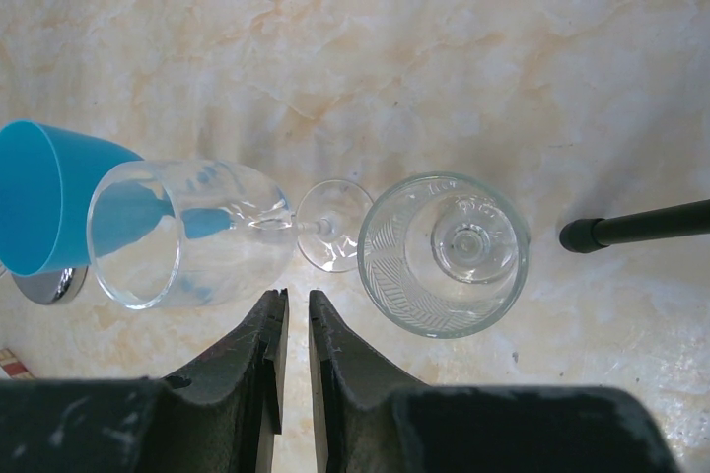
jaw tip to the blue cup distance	8.2 in.
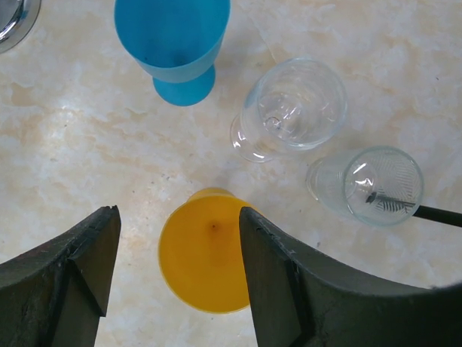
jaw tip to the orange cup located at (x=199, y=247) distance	3.5 in.
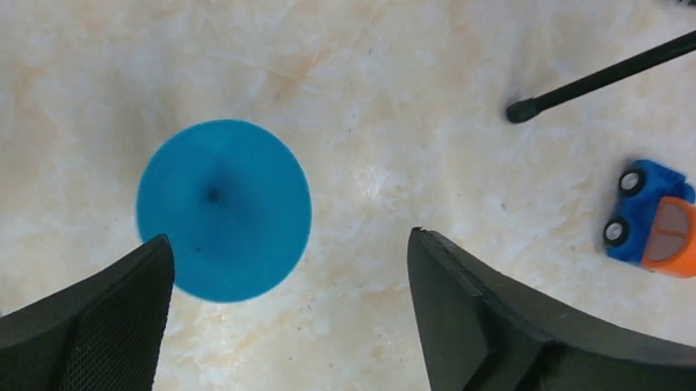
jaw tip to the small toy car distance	16.1 in.
